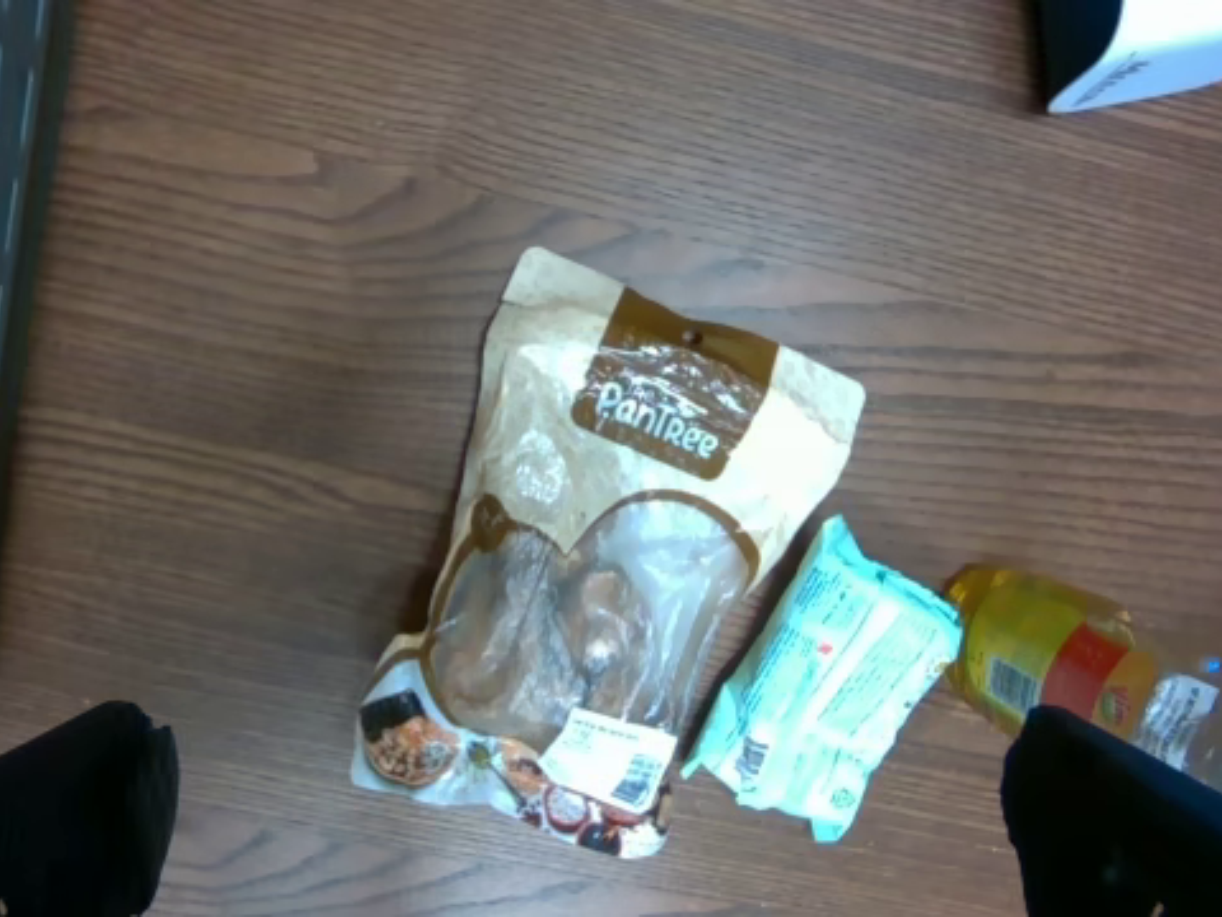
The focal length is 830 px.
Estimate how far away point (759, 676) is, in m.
0.343
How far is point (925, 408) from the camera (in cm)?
36.1
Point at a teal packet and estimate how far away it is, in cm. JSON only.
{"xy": [849, 658], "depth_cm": 33.9}
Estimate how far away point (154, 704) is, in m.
0.349
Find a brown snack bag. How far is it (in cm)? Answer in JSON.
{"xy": [663, 429], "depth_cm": 33.7}
